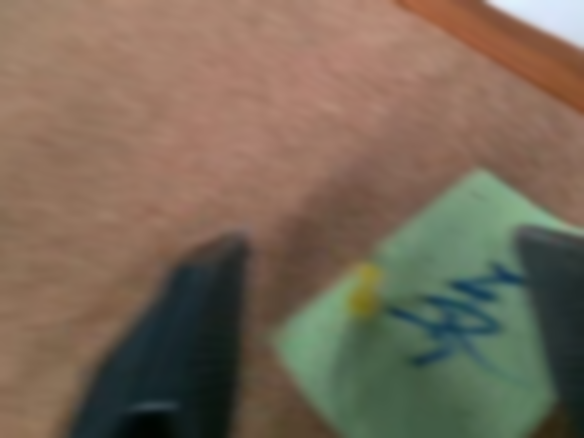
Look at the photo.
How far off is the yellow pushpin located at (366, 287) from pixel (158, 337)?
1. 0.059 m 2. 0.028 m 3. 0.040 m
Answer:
1. 0.059 m
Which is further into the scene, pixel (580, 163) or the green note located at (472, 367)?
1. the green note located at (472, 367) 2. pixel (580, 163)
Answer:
2. pixel (580, 163)
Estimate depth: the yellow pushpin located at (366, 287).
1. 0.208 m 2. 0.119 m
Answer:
2. 0.119 m
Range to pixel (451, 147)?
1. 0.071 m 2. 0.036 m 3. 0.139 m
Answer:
3. 0.139 m
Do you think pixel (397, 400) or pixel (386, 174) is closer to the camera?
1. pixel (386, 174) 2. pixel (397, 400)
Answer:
2. pixel (397, 400)
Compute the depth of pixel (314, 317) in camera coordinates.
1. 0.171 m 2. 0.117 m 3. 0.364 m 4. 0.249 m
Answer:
2. 0.117 m
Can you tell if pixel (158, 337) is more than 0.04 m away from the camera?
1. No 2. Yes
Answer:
2. Yes
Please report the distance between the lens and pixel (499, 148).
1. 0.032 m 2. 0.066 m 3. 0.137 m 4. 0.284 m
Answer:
3. 0.137 m
